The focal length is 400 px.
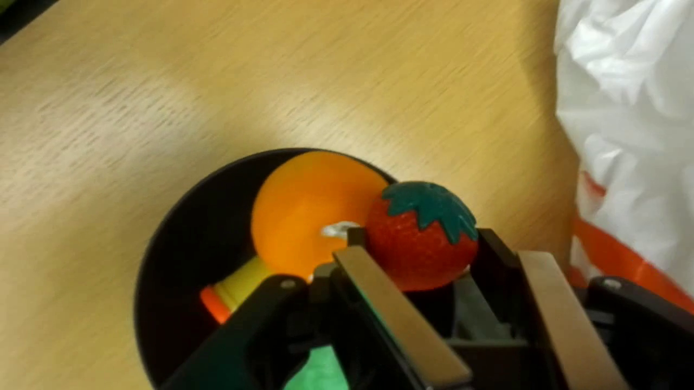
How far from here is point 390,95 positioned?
0.293m

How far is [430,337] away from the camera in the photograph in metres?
0.086

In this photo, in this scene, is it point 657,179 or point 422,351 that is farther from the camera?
point 657,179

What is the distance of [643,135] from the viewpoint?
0.247 metres

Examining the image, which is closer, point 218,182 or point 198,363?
point 198,363

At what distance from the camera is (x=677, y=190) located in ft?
0.701

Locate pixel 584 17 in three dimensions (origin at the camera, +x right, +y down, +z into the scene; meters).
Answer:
(0.158, -0.120, 0.266)

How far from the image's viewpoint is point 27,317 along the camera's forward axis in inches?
10.23

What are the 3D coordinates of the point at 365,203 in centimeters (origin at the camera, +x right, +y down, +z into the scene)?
(0.7, 0.3, 17.5)

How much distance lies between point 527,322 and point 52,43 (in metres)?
0.317

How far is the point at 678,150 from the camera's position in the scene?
22.7 centimetres

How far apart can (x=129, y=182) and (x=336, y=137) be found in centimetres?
14.4

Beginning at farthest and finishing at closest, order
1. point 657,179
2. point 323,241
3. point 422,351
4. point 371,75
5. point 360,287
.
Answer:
point 371,75 → point 657,179 → point 323,241 → point 360,287 → point 422,351

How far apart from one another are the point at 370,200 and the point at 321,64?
0.490 feet

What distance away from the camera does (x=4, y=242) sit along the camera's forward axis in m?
0.258

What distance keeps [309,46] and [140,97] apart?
4.75 inches

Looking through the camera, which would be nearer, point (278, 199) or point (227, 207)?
point (278, 199)

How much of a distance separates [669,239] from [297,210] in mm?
194

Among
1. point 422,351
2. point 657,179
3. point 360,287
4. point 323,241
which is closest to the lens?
point 422,351

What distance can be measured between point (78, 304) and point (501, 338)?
0.929 ft

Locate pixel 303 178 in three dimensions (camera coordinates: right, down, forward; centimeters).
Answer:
(-2.0, -0.8, 17.9)

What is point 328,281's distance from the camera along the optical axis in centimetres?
12.5

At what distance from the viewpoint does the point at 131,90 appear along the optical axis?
0.879ft
